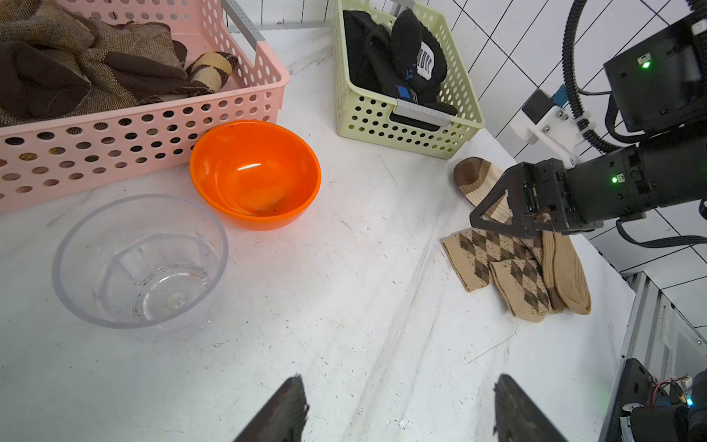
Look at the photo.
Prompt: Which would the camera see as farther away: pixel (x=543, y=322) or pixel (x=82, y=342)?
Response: pixel (x=543, y=322)

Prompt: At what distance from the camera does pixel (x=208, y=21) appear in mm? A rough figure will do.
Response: about 396 mm

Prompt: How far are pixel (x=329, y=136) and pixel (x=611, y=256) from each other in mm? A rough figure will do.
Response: about 582 mm

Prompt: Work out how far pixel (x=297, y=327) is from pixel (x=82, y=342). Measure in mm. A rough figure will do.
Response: about 149 mm

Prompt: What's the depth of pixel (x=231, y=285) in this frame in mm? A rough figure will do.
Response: about 280 mm

